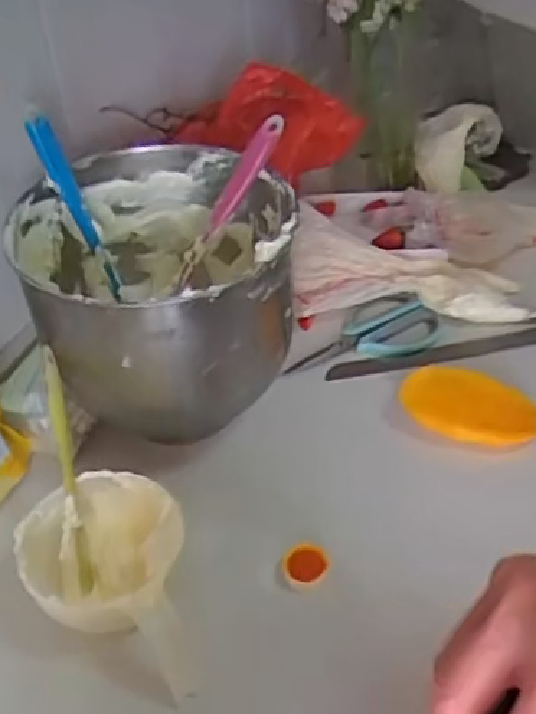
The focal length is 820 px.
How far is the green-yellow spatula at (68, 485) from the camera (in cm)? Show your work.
Opposite edges: (48, 345), (90, 591)
Actual span across the line of sight ~ 18.8 cm
Span in the image = sqrt((90 - 48)**2 + (591 - 345)**2) = 250 px
Distance from the camera = focal length * actual span / span in the image = 820 * 18.8 / 250 = 61.7 cm
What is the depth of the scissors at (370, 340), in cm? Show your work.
Opposite edges: (285, 368), (436, 341)
Actual span across the line of sight ~ 15.8 cm
Span in the image = sqrt((436 - 285)**2 + (368 - 341)**2) = 153 px
Distance from the camera = focal length * actual span / span in the image = 820 * 15.8 / 153 = 84.7 cm
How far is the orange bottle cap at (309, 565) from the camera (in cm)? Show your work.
Opposite edges: (282, 565), (330, 565)
Actual span across the line of sight ~ 3.8 cm
Span in the image = 330 - 282 = 48 px
Distance from the camera = focal length * actual span / span in the image = 820 * 3.8 / 48 = 64.9 cm
